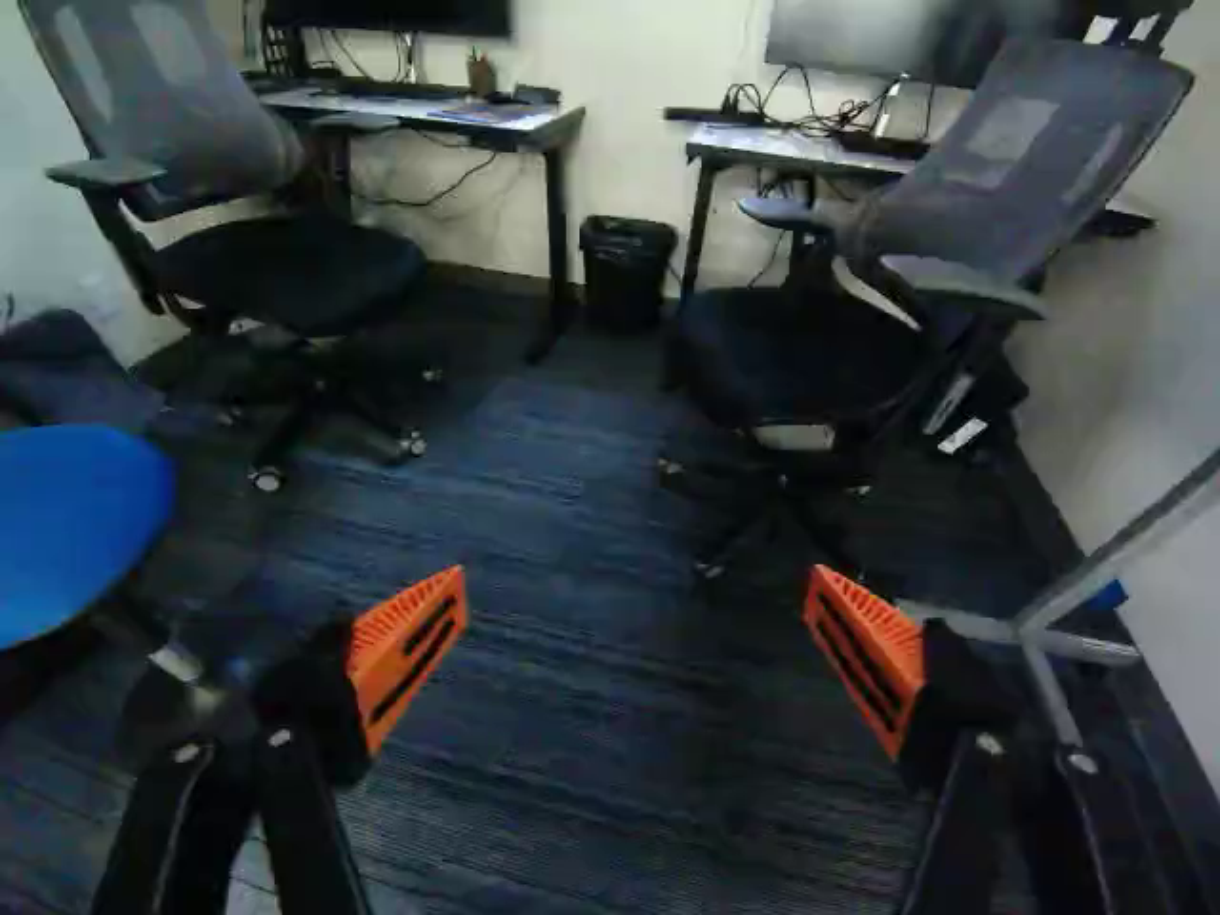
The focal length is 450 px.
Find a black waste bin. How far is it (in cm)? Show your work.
Location: (626, 279)
Opposite edges: (586, 275), (666, 275)
Apparent size = 666 − 586 = 80 px
True size ≈ 32.5 cm
Depth = focal length × true size ÷ apparent size = 450 × 32.5 ÷ 80 = 182.8 cm
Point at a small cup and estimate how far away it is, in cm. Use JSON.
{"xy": [481, 75], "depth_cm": 157.6}
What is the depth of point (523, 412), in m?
1.549
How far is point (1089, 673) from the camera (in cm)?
100.4
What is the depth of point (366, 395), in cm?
151.6
